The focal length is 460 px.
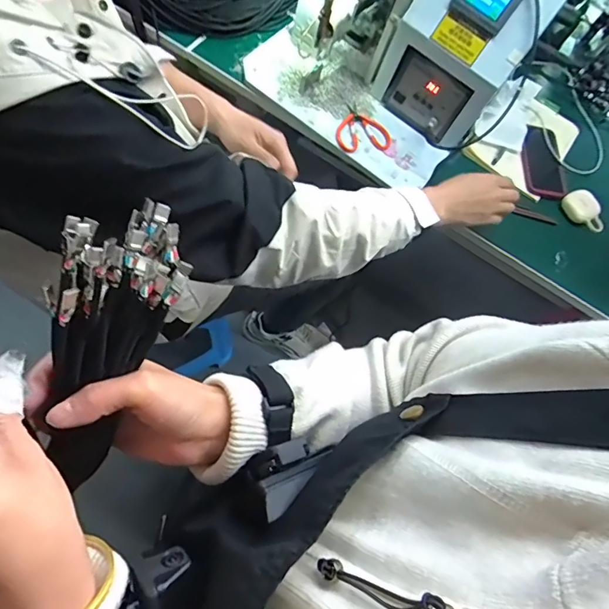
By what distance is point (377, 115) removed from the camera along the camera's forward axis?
0.846m

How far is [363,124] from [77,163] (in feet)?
1.868

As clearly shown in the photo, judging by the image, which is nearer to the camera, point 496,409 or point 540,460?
point 540,460

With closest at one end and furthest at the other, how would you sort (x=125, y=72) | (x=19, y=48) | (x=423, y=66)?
(x=19, y=48), (x=125, y=72), (x=423, y=66)

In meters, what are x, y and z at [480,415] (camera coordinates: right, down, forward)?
(0.096, 0.061, 0.249)

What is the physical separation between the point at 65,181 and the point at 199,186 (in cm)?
12.0

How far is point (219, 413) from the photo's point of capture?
29.6 cm

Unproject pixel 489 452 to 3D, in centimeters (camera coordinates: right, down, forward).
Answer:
(9.3, 7.5, 23.0)

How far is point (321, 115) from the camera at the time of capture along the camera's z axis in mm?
825

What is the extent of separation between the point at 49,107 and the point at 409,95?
655mm

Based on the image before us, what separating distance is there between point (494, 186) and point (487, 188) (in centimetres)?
1.6

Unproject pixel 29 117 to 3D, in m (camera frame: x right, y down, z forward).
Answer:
(-0.222, -0.150, 0.367)

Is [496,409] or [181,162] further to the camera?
[181,162]

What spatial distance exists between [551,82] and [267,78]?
61.3 cm

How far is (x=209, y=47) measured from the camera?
33.14 inches

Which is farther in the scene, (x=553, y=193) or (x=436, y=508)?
(x=553, y=193)

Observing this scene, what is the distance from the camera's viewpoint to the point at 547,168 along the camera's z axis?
0.869 metres

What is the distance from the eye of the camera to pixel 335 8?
771 mm

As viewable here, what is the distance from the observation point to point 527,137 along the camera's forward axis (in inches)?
34.30

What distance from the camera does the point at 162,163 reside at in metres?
0.425

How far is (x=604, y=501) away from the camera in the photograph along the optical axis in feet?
0.586

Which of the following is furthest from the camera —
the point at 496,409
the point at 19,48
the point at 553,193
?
the point at 553,193

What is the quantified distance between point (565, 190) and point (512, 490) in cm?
83.2
